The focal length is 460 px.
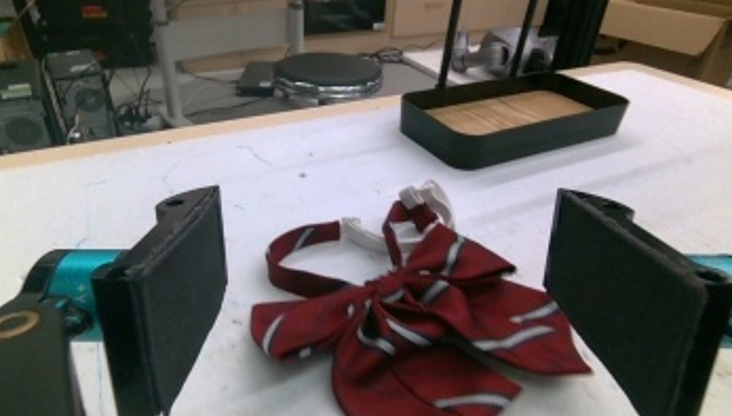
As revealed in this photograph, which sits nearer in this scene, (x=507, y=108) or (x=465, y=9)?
(x=507, y=108)

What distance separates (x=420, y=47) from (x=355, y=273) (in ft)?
9.948

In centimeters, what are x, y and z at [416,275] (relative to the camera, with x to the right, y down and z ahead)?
(2.4, 3.3, 22.6)

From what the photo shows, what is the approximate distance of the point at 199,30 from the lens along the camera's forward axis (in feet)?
5.585

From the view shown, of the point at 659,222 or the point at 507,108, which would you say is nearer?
the point at 659,222

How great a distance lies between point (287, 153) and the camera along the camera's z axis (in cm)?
36.6

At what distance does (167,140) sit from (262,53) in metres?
2.323

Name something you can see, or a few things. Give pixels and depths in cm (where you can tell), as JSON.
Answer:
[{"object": "tray", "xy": [513, 142], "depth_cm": 36.6}, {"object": "bow tie", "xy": [422, 311]}]

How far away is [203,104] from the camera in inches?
81.91

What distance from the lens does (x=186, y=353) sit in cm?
8.1

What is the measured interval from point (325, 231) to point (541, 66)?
7.805 ft

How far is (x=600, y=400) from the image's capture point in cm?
20.0

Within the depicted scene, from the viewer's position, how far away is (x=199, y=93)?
2.176m

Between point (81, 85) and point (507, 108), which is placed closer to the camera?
point (507, 108)

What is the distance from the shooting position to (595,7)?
1339 millimetres

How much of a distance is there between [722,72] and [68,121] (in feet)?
7.863

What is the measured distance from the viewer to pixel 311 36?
267.9 cm

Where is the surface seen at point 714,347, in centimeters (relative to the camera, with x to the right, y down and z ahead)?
(5.0, 2.0, 6.9)
